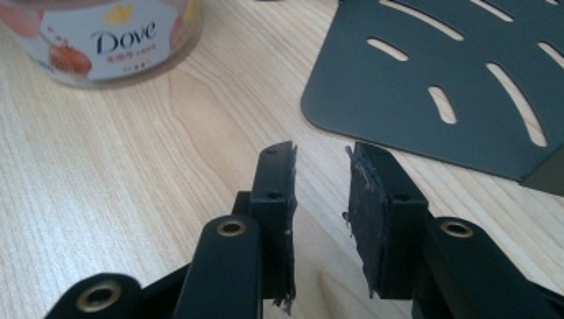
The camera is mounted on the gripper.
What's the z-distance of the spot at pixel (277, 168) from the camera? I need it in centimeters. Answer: The spot at pixel (277, 168) sits about 8.5 cm away.
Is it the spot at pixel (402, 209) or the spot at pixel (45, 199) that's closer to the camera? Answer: That would be the spot at pixel (402, 209).
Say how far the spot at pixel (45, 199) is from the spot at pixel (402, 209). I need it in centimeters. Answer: Straight line: 13.9 cm.
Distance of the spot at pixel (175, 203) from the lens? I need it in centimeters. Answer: Looks like 14.4 cm.
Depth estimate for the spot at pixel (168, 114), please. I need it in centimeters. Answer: It's 16.9 cm away.
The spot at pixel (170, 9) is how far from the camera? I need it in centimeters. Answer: Around 16.7 cm.
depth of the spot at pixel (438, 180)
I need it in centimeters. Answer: 15.1 cm from the camera.
